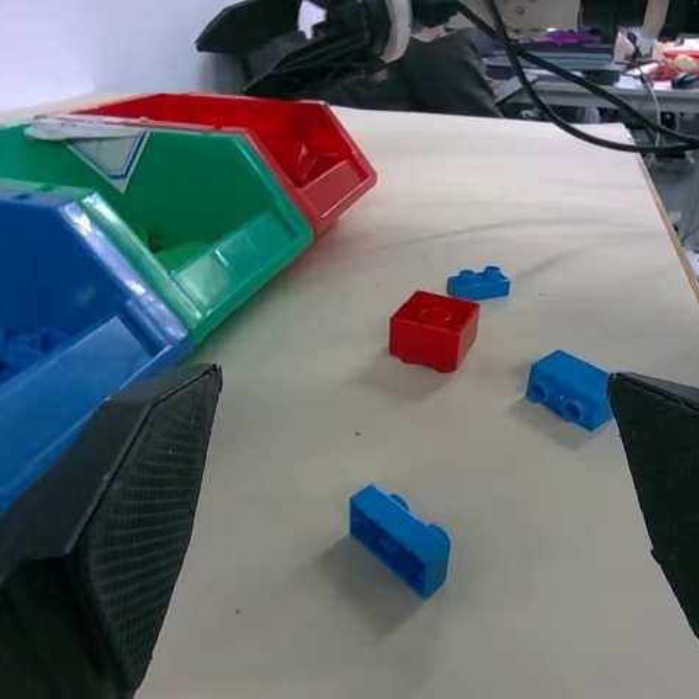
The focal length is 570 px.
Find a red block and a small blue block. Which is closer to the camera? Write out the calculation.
Red block: at (431, 331), depth ≈ 24.8 cm
Small blue block: at (471, 284), depth ≈ 31.3 cm
Compare the depths: 24.8 < 31.3
Answer: red block
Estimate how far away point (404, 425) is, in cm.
22.4
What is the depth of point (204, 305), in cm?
23.5
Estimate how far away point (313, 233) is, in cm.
32.0
